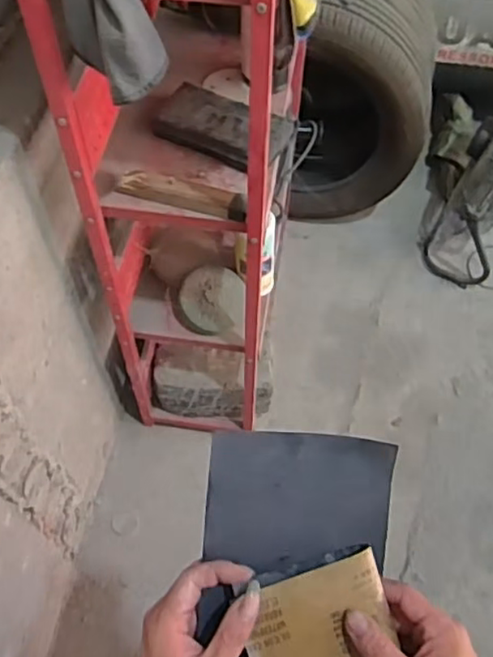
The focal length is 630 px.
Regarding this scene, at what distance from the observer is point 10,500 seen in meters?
1.057

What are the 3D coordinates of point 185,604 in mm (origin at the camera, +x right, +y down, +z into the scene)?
(-43, 193, 432)

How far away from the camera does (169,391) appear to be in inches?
59.61

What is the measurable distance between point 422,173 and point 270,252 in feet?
3.552

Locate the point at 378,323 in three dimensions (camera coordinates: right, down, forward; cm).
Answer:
(38.4, -1.3, 185.9)

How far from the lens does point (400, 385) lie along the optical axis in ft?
5.752

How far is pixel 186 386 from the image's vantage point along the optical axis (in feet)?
5.022

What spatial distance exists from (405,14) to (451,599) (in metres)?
1.473

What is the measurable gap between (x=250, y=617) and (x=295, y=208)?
168.8 centimetres

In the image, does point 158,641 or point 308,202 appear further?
point 308,202

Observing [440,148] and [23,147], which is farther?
[440,148]

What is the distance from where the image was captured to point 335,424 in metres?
1.697

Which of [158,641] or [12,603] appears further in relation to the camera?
[12,603]

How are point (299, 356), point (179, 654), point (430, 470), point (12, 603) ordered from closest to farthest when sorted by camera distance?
point (179, 654)
point (12, 603)
point (430, 470)
point (299, 356)

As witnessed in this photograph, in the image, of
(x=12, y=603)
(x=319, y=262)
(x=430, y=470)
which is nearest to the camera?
(x=12, y=603)

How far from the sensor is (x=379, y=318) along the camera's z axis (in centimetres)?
186.8

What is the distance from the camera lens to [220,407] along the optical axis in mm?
1546

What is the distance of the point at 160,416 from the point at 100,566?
389 mm

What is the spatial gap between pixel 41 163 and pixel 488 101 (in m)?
1.575

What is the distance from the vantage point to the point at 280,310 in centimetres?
186.1

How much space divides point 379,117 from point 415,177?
1.563ft

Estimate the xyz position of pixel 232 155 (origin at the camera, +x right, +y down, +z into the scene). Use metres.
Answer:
(-0.024, -0.285, 1.067)

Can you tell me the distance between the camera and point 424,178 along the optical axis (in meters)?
2.148
